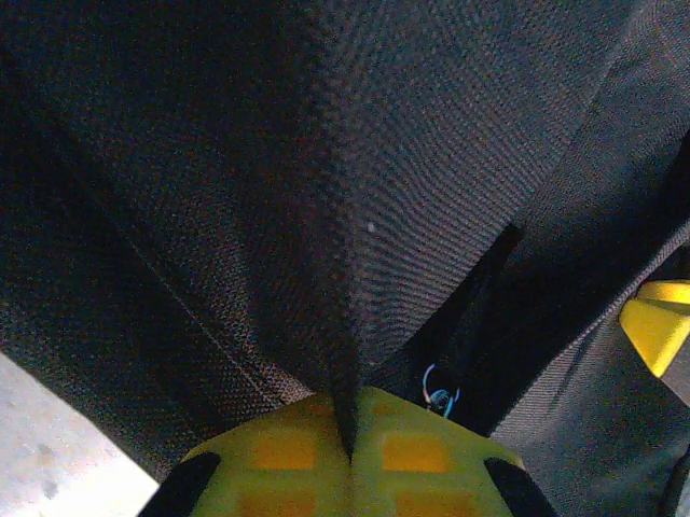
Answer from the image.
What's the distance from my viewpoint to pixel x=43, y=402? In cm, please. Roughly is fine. 11 cm
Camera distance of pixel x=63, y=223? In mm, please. 87 mm
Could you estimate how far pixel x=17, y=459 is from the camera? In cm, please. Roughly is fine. 11 cm
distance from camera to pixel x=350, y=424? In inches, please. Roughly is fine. 3 in
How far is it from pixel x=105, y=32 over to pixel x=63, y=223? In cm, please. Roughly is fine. 4 cm
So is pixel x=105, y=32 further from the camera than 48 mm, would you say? yes
